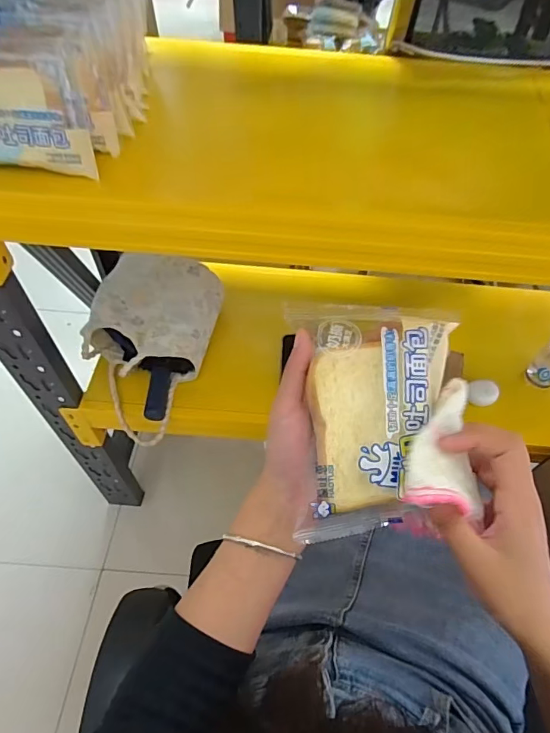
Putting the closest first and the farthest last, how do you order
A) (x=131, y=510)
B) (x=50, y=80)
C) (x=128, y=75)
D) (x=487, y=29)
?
(x=50, y=80) → (x=128, y=75) → (x=131, y=510) → (x=487, y=29)

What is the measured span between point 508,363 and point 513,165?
50.2 centimetres

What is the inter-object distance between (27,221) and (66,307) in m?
0.95

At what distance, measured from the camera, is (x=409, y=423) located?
0.944ft

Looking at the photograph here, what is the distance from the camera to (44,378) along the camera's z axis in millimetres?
753

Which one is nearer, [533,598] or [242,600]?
[533,598]

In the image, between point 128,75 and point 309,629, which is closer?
point 309,629

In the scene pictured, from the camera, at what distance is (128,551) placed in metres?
1.06

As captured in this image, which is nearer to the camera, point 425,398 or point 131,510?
point 425,398

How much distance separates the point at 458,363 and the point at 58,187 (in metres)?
0.64

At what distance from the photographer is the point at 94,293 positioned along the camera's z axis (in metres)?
0.87

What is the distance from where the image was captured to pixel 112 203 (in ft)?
1.88

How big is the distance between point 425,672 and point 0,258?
25.70 inches

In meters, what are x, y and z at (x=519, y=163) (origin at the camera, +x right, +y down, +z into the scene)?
(0.310, -0.241, 0.614)

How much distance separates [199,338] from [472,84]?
21.25 inches

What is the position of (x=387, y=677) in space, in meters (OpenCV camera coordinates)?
(0.095, 0.262, 0.337)

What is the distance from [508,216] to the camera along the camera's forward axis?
604mm

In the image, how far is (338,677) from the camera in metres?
0.33

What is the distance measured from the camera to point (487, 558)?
246 millimetres

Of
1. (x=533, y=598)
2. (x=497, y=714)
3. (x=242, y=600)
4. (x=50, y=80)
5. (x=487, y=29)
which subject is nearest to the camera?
(x=533, y=598)

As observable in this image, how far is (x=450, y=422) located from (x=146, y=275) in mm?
668

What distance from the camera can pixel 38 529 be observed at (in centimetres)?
191.3

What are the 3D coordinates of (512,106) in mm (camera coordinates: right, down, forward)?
(314, -324, 656)
